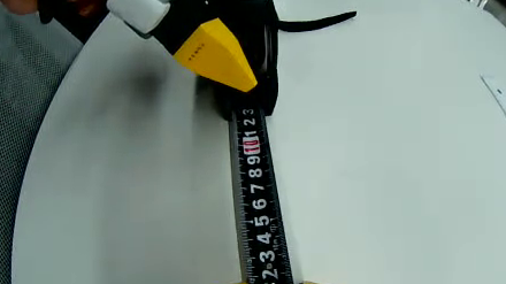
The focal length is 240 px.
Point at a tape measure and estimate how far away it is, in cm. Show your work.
Location: (262, 240)
Edges: (236, 214), (279, 207)
Apparent span = √((279 - 236)² + (214 - 207)²) = 44 px
Actual span ≈ 2.3 cm
Depth = focal length · actual span / apparent span = 240 · 2.3 / 44 = 12.5 cm
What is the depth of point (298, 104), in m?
0.186
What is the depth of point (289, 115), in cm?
18.0
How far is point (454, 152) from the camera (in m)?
0.174
